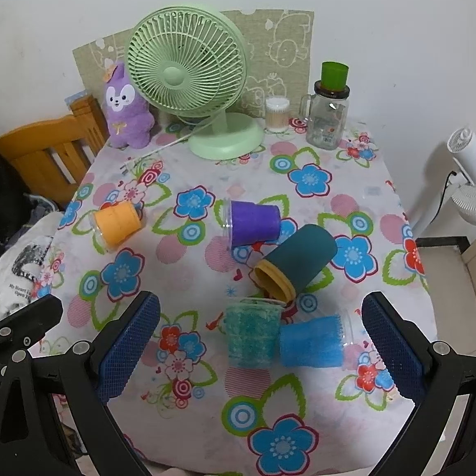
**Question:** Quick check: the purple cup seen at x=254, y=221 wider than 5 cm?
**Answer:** yes

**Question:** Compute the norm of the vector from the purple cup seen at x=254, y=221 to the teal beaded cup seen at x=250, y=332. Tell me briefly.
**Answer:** Approximately 15.4 cm.

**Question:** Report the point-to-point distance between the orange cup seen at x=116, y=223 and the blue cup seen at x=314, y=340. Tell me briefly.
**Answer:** Just about 34.0 cm.

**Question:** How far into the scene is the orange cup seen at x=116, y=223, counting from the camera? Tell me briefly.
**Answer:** About 36.8 cm from the camera.

